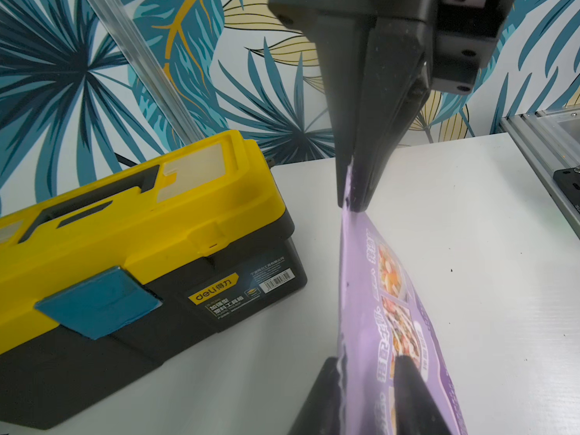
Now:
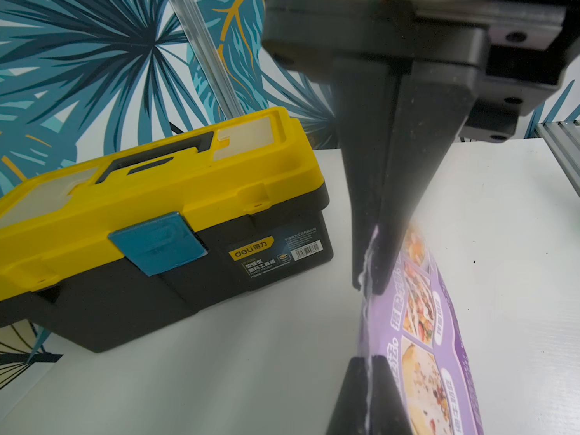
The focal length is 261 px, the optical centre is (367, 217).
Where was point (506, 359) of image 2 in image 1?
[491, 373]
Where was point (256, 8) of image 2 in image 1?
[201, 22]
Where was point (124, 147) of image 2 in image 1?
[61, 190]
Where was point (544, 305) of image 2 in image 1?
[523, 309]
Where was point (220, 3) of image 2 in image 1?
[159, 19]
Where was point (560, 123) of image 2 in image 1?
[522, 115]
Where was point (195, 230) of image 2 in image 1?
[143, 282]
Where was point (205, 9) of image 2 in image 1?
[143, 26]
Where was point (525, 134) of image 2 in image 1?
[490, 129]
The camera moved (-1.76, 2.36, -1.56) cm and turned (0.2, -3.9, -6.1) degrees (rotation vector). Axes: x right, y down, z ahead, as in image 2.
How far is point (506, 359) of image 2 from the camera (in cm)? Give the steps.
In image 1: (491, 373)
Lens distortion: small, but non-square pixels can throw off triangulation
Depth ≈ 26.6 cm
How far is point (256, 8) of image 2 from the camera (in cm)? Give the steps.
In image 1: (201, 22)
Lens distortion: small, but non-square pixels can throw off triangulation
Depth ≈ 54.3 cm
